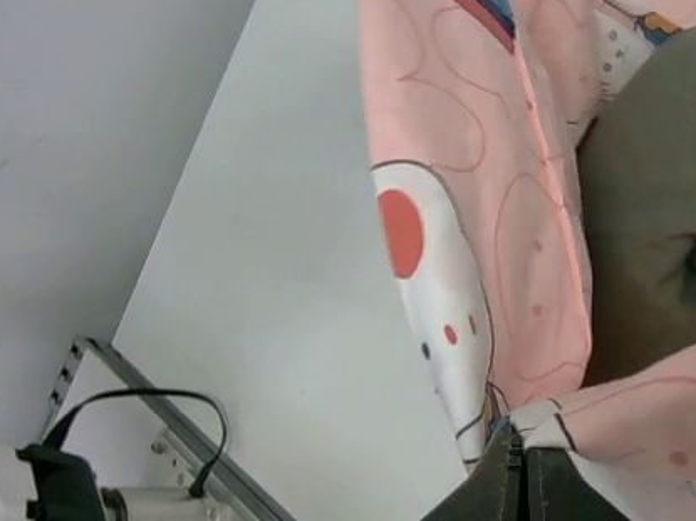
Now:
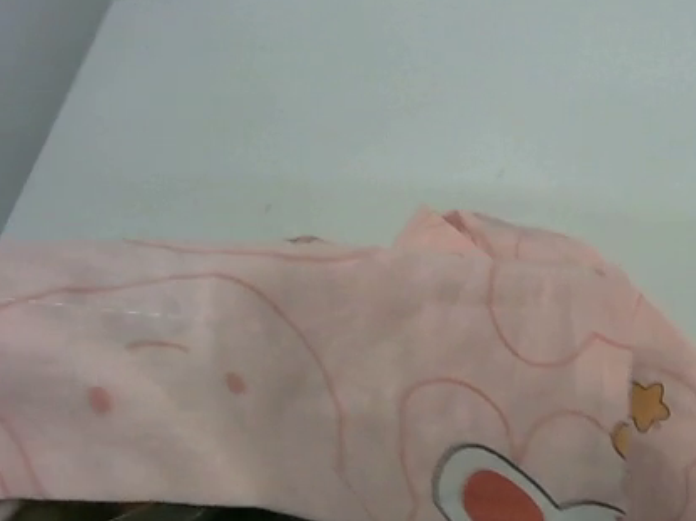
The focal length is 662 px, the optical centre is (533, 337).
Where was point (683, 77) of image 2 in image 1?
out of view
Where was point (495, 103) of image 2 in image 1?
out of view
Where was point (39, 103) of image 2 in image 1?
out of view
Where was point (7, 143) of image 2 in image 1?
out of view
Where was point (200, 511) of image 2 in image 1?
on the gripper
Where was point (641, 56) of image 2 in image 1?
out of view
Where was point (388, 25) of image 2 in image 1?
out of view
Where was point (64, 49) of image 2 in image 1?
out of view
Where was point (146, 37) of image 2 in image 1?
out of view
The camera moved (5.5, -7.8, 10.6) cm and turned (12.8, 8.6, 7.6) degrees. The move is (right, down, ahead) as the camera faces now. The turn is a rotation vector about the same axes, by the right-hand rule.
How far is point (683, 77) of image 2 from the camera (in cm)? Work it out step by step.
In image 1: out of view, so can't triangulate
Depth by eye ≈ 33.8 cm
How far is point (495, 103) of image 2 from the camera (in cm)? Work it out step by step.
In image 1: out of view, so can't triangulate
Depth by eye ≈ 38.8 cm
